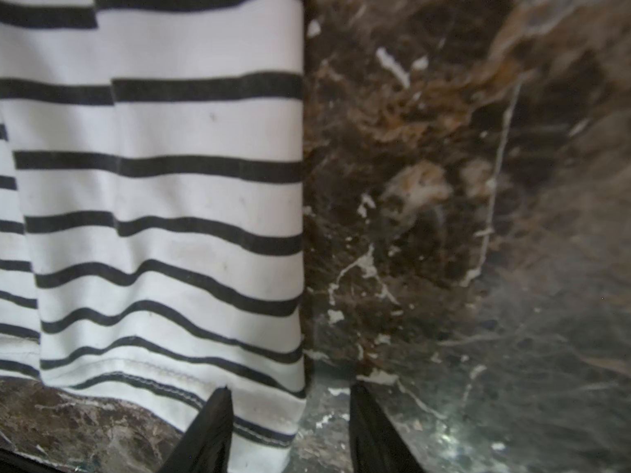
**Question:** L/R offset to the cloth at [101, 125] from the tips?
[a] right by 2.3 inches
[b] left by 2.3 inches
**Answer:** b

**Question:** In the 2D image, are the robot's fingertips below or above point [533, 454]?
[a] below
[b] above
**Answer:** b

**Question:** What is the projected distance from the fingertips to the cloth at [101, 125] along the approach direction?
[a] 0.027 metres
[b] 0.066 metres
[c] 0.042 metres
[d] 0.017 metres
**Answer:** a

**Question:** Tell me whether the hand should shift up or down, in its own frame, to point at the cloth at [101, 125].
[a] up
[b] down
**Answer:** a

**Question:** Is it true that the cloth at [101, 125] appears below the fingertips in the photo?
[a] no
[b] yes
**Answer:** a

